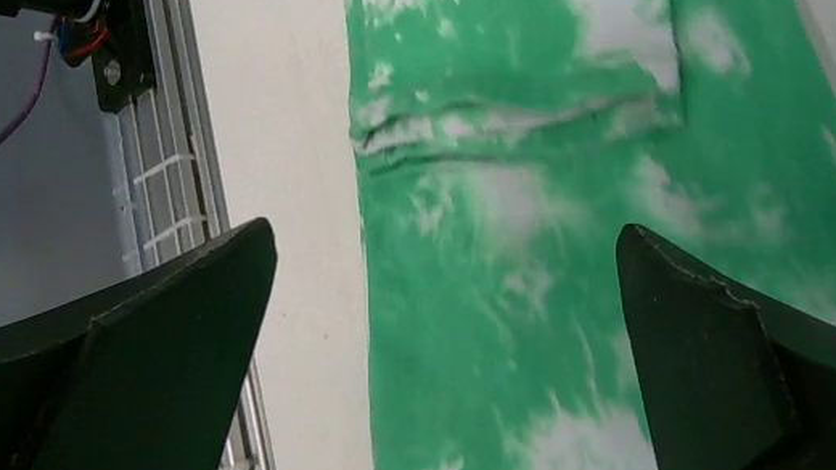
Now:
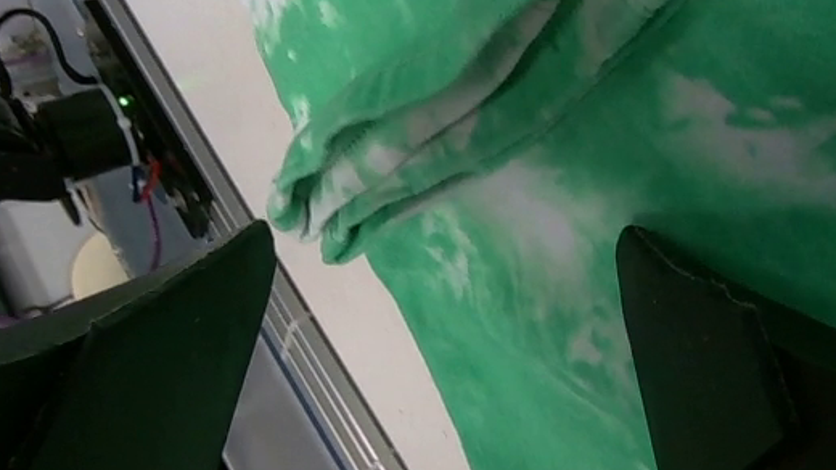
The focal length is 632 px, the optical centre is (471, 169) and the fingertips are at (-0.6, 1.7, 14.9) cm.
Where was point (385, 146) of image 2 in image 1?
[463, 122]
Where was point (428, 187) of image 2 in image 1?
[471, 155]
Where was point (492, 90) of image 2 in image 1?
[549, 123]
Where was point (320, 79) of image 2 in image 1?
[413, 61]
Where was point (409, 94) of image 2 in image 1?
[520, 104]
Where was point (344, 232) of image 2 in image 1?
[397, 159]
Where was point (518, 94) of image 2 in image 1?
[557, 131]
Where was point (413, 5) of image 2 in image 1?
[521, 58]
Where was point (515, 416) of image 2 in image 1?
[424, 322]
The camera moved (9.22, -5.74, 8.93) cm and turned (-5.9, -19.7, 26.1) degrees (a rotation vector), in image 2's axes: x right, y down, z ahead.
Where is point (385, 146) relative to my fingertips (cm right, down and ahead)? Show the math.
Same point in image 1: (463, 122)
Lens distortion: small
With the camera's turn undone = (463, 122) rotated by (5.9, 19.7, -26.1) degrees = (645, 11)
Shift in x = 645 - 385 = 260 px
Pixels from centre = 645 - 471 = 174 px
Depth = (focal length * move right - pixels from centre * move ahead) / shift = (632 * 9.22 - 174 * 8.93) / 260 = (5827.04 - 1553.82) / 260 = 4273.22 / 260 = 16.4 cm
Right of the camera = (x - centre x) * depth / focal length = (385 - 471) * 16.4 / 632 = -2.2 cm
Down from the camera = (y - centre y) * depth / focal length = (146 - 169) * 16.4 / 632 = -0.6 cm
From the fingertips = (right, down, depth) - fingertips = (-2.2, -0.6, 16.4) - (-0.6, 1.7, 14.9) = (-1.6, -2.3, 1.5) cm
Between the fingers? no
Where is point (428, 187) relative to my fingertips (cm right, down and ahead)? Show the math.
Same point in image 1: (471, 155)
Lens distortion: small
With the camera's turn undone = (471, 155) rotated by (5.9, 19.7, -26.1) degrees = (668, 39)
Shift in x = 668 - 428 = 240 px
Pixels from centre = 668 - 471 = 197 px
Depth = (focal length * move right - pixels from centre * move ahead) / shift = (632 * 9.22 - 197 * 8.93) / 240 = (5827.04 - 1759.21) / 240 = 4067.83 / 240 = 16.9 cm
Right of the camera = (x - centre x) * depth / focal length = (428 - 471) * 16.9 / 632 = -1.1 cm
Down from the camera = (y - centre y) * depth / focal length = (187 - 169) * 16.9 / 632 = 0.5 cm
From the fingertips = (right, down, depth) - fingertips = (-1.1, 0.5, 16.9) - (-0.6, 1.7, 14.9) = (-0.5, -1.2, 2.0) cm
Between the fingers? no
